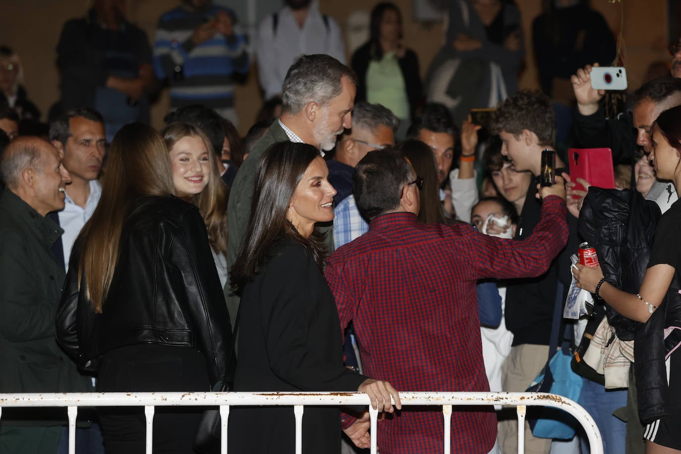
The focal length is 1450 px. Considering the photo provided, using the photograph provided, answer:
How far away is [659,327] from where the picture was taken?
220 inches

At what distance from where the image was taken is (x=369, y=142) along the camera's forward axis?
889 cm

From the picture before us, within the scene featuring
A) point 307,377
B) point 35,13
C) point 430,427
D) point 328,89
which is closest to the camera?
point 307,377

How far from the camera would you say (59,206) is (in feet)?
25.6

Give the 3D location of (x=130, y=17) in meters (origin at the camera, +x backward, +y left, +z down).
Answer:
(-18.20, 2.65, -2.64)

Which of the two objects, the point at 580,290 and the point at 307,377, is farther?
the point at 580,290

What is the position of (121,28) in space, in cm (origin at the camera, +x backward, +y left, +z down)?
(-1487, 225, -205)

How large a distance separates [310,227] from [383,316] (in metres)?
0.54

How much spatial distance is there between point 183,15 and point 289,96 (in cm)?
845

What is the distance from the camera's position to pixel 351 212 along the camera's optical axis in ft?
24.0

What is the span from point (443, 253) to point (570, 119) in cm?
890

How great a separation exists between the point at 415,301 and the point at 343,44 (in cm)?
1205

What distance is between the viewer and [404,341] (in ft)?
18.7

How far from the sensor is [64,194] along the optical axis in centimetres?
805

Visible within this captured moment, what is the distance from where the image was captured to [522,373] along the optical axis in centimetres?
759

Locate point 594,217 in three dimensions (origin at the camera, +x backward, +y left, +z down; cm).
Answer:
(-649, -114, -4)

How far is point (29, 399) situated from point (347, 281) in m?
1.47

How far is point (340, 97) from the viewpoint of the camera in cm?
687

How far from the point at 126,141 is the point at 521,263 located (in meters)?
1.82

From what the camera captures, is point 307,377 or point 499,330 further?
point 499,330

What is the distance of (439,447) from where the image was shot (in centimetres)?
568

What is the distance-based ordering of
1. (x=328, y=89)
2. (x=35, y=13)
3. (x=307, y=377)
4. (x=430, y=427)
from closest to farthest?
(x=307, y=377), (x=430, y=427), (x=328, y=89), (x=35, y=13)
